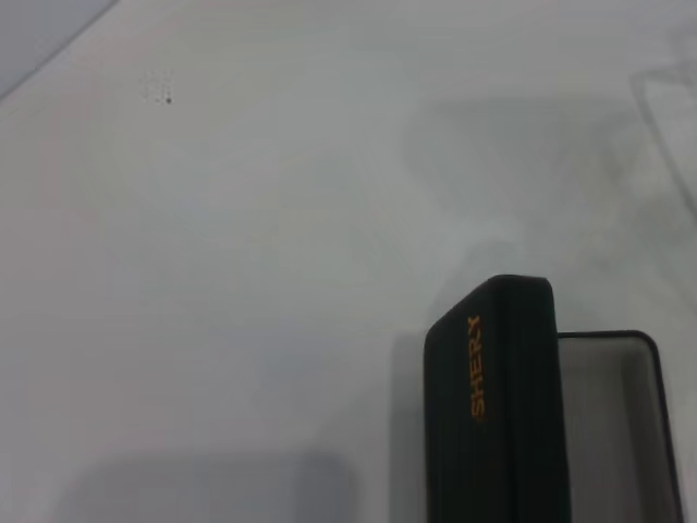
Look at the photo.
The point at [658, 21] is how far from the camera?

0.301 meters

Depth of the point at [374, 131] from the viewer?

0.289 meters

Guess how far the point at [354, 272] is from the lens.

0.267 meters

Find the distance between the point at [43, 340] and the camera.

0.266 meters

Work out how far the point at [192, 243] is from the camera's viewpoint.

0.276 meters

Can you measure the point at [658, 21] to the point at [374, 131]?

0.139 meters

please estimate depth for the point at [652, 97]

0.286 meters

